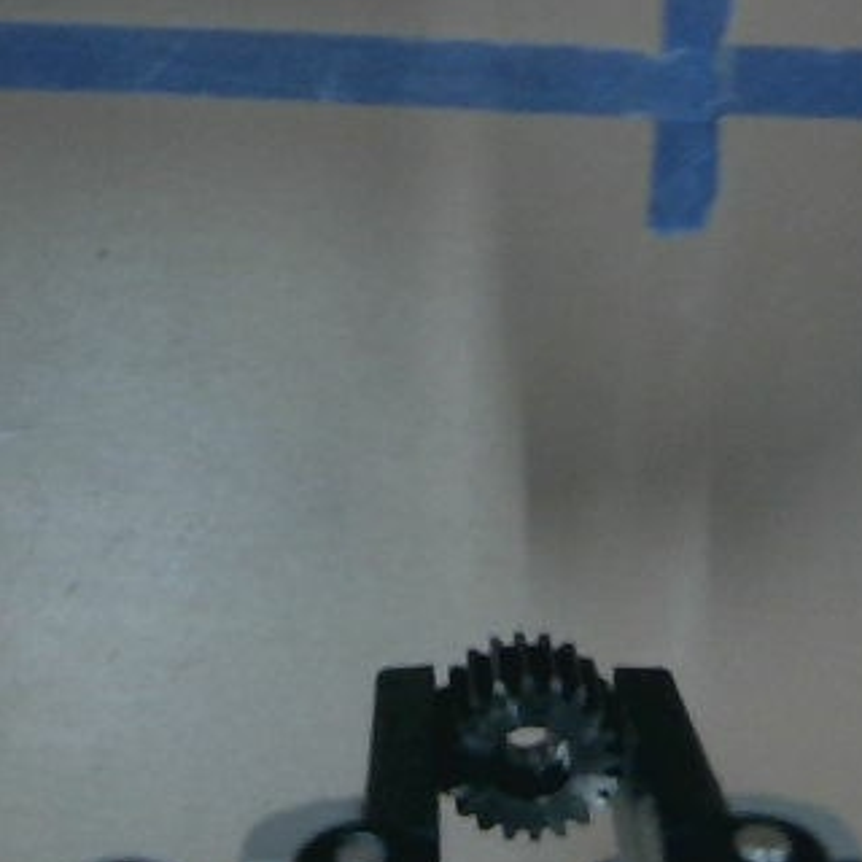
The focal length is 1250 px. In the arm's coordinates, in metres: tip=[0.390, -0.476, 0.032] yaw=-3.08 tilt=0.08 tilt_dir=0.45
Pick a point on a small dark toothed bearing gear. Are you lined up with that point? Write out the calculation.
Small dark toothed bearing gear: at (526, 742)
Spot straight below the gripper: (526, 755)
Error right in the image ≈ 0.000 m
Error up in the image ≈ 0.006 m
Image right, in the arm's axes = (cos(yaw), sin(yaw)) = (cos(-3.08), sin(-3.08)) = (-0.998, -0.062)
Image up, in the arm's axes = (-sin(yaw), cos(yaw)) = (0.062, -0.998)
Move = error right × image right + error up × image up = 0.000 × (-0.998, -0.062) + 0.006 × (0.062, -0.998) = (0.000, -0.006) m
Goal = tip + move = (0.390, -0.476) + (0.000, -0.006) = (0.390, -0.482) m
Distance to move = √(0.000² + (-0.006)²) = 0.006 m
Lined up (within 0.02 m)? 0.006 < 0.02, so yes
